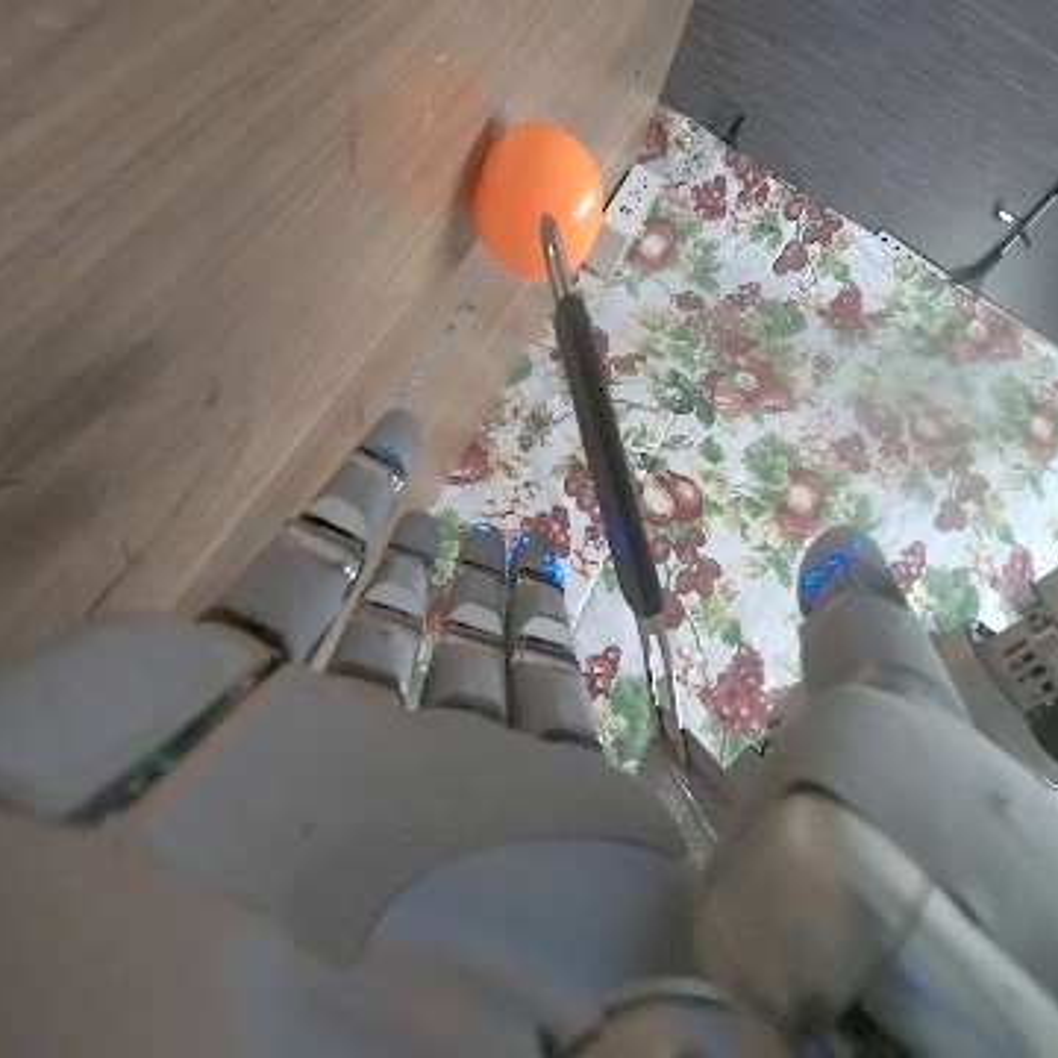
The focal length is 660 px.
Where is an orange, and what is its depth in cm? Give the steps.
Location: (536, 180)
Endpoints: (474, 201), (603, 201)
Size in pixels = 603 − 474 = 129 px
Actual size ≈ 7.1 cm
Distance = focal length × actual size ÷ size in pixels = 660 × 7.1 ÷ 129 = 36.3 cm
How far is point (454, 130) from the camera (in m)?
0.31
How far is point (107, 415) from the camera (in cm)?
18.5
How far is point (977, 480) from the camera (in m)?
0.87
